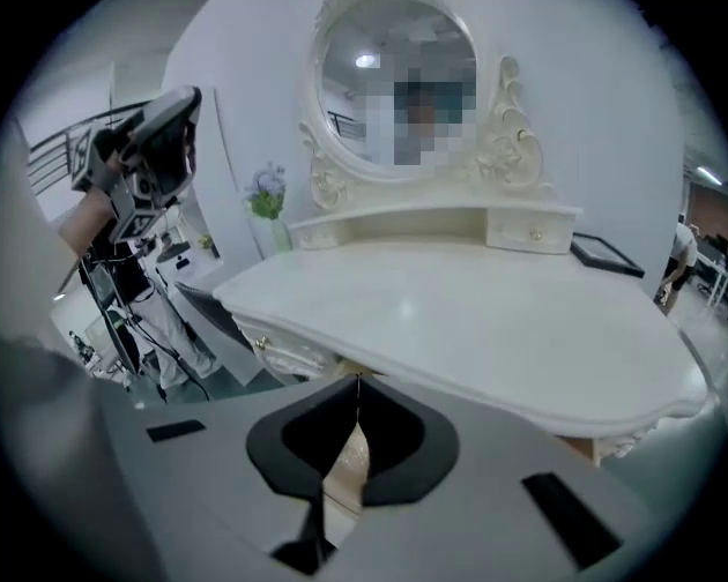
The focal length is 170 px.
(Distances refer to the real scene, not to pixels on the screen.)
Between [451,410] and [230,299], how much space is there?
0.47 meters

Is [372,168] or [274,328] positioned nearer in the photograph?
[274,328]

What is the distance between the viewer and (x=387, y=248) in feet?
1.33

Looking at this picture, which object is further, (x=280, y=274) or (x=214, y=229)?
(x=214, y=229)

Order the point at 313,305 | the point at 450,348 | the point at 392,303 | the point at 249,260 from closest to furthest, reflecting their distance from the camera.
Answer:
the point at 450,348 < the point at 392,303 < the point at 313,305 < the point at 249,260

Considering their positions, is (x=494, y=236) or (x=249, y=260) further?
(x=249, y=260)

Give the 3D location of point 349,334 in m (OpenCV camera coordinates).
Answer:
(-0.016, 0.049, 0.192)

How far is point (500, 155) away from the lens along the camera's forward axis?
25.8cm

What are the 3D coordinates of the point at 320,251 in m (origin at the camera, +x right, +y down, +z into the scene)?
(-0.133, -0.122, 0.519)

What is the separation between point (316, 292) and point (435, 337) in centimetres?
20.7

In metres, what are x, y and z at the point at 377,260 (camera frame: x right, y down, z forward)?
(0.028, -0.064, 0.358)

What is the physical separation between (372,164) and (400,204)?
188 mm

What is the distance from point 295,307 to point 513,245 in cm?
40.5

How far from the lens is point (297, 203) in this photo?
64.3 cm

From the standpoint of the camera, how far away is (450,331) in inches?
6.41

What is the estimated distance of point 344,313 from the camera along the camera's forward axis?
0.23 meters

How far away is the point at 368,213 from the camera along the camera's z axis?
395 millimetres

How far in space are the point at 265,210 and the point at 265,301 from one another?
40.1 centimetres

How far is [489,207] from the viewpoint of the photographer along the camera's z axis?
24.9 centimetres

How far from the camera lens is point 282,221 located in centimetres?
58.7

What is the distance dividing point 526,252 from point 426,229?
24.6cm

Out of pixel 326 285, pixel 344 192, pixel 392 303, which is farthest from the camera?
pixel 344 192

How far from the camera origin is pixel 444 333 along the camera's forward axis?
16.4 centimetres
